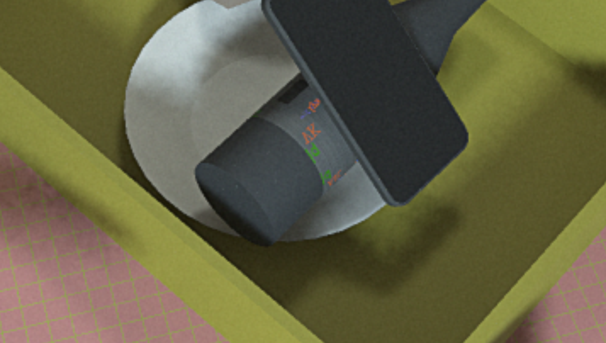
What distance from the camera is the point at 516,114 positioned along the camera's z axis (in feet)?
2.767

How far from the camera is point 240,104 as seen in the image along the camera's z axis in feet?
2.714

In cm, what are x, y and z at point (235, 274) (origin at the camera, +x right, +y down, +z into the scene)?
(-3.5, 5.3, 69.5)

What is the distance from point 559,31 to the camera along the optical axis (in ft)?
2.804

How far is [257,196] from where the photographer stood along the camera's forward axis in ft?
2.332

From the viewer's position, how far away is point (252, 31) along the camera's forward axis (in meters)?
0.848

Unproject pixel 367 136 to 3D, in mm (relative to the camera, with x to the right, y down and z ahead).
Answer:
(35, -19, 735)

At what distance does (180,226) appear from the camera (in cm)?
70.6

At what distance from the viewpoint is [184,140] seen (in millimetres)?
809

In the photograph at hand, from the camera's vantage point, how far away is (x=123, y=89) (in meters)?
0.831

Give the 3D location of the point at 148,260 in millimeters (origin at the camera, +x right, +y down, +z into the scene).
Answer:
(-87, 50, 762)

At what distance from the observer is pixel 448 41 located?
792mm
